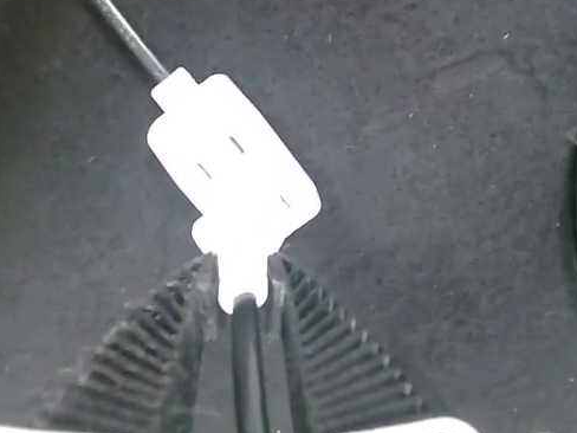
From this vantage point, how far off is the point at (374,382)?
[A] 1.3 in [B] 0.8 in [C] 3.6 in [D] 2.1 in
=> C
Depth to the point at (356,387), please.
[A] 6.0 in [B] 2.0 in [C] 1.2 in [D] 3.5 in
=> D
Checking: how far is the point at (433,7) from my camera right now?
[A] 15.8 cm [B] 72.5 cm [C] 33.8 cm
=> A
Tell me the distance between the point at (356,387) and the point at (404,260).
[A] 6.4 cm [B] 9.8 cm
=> B
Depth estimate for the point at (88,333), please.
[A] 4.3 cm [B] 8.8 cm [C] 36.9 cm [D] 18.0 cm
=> D
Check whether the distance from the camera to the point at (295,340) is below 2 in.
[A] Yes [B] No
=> B
